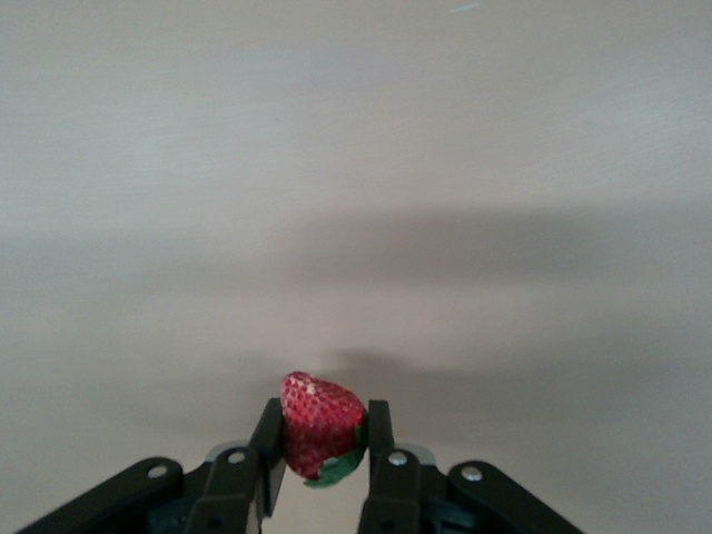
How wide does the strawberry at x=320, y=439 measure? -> roughly 2.7 cm
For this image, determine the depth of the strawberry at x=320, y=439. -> roughly 13.6 cm
